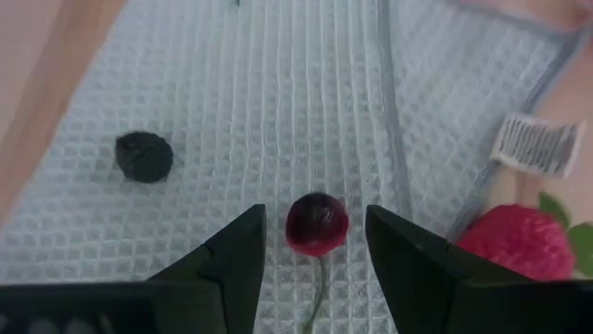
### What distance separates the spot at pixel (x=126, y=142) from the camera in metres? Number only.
0.123

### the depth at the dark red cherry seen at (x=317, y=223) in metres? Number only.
0.109

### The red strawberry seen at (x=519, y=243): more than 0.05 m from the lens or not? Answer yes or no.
yes

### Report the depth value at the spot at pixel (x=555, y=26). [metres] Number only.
0.148

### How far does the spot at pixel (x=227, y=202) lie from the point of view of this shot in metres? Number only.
0.128

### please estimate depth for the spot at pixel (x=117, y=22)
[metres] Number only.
0.158

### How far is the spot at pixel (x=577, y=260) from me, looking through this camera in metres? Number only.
0.100

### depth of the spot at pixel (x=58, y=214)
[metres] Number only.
0.127

